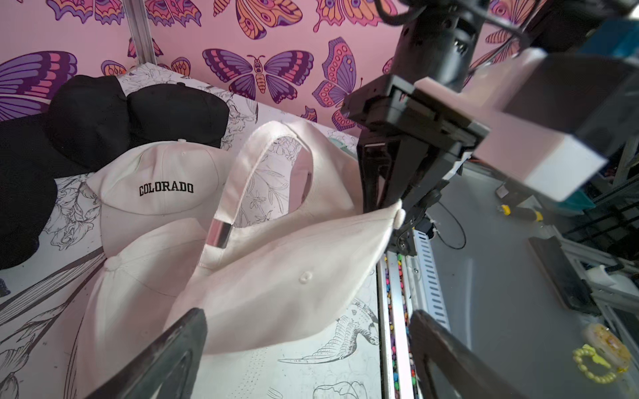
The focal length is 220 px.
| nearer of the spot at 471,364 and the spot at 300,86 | the spot at 471,364 |
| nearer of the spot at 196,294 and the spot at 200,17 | the spot at 196,294 |
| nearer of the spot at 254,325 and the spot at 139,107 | the spot at 254,325 |
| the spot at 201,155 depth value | 0.395m |
